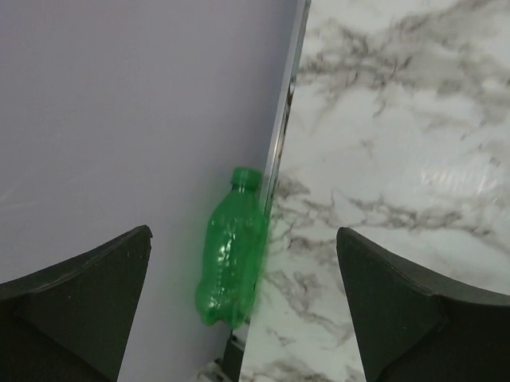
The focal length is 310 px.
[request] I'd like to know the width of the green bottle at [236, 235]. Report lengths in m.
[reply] approx. 0.062m
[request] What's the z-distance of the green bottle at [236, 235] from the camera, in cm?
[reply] approx. 30.1cm
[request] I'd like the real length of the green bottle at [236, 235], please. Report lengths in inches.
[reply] approx. 6.0in
